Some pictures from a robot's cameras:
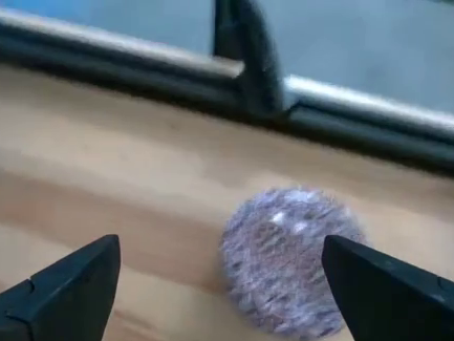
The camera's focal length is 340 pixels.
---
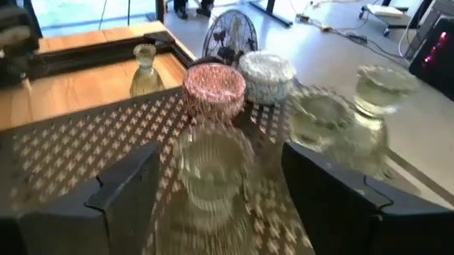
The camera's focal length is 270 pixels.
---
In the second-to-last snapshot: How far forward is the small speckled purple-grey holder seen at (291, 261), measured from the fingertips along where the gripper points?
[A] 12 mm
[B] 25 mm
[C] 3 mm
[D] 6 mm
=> B
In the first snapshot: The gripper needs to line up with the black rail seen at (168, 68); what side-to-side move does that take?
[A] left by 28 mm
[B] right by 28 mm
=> A
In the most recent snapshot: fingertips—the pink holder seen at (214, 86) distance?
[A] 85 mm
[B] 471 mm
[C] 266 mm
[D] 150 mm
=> D
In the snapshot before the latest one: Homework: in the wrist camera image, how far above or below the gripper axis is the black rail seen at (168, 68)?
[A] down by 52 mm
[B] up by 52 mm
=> B
